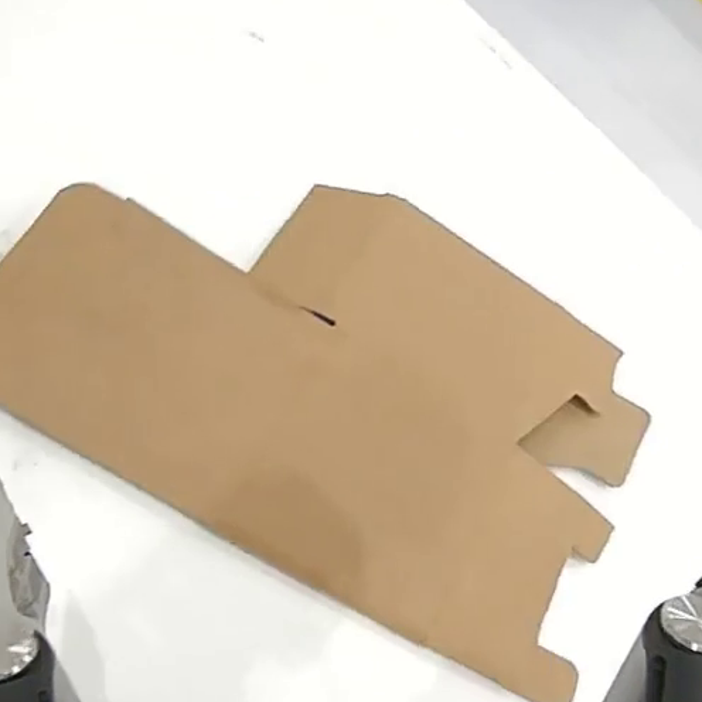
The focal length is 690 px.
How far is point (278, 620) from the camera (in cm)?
21.2
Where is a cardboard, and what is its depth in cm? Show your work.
Pixel: (353, 447)
Edges: (44, 212), (605, 540)
Size in the image = √((605 - 44)² + (540 - 212)²) = 650 px
Actual size ≈ 23.4 cm
Depth = focal length × actual size / size in the image = 690 × 23.4 / 650 = 24.8 cm
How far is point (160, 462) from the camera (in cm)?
21.4
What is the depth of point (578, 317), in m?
0.32
